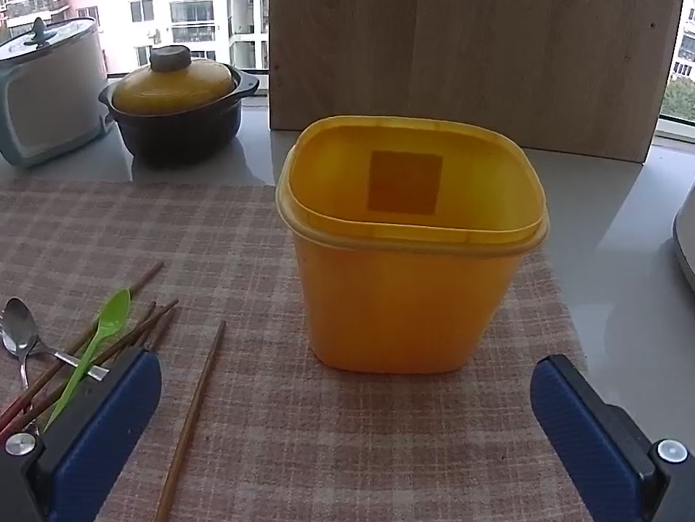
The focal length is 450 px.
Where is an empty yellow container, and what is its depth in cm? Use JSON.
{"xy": [412, 253], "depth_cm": 20.6}
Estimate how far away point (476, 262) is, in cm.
21.2
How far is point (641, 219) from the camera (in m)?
0.455
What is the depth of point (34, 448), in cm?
6.1
